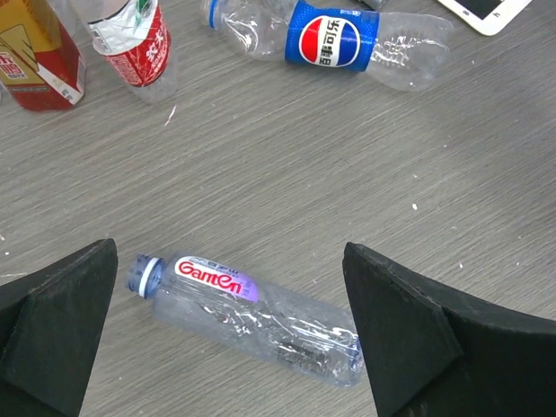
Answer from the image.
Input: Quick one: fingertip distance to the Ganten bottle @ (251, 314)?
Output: approximately 13.4 centimetres
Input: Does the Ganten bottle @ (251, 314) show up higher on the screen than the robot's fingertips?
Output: no
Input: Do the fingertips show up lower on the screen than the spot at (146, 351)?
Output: no
